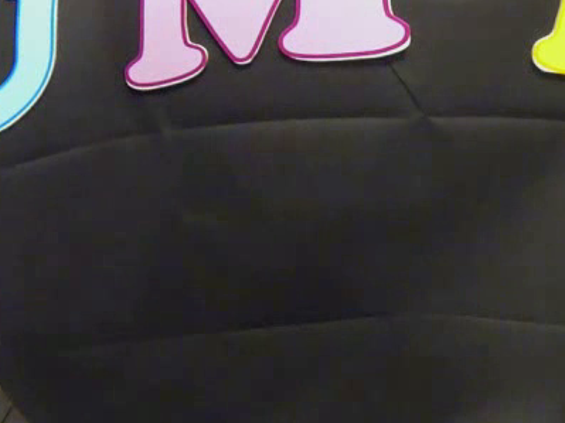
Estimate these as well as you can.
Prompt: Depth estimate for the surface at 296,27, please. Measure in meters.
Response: 0.531 meters

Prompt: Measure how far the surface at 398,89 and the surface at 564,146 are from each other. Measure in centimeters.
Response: 23.9 centimeters

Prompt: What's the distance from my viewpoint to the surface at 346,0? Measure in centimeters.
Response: 50.6 centimeters

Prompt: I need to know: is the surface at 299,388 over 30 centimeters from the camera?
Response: Yes

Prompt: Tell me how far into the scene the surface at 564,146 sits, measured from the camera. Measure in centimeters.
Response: 53.8 centimeters

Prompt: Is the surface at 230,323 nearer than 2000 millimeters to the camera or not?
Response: Yes

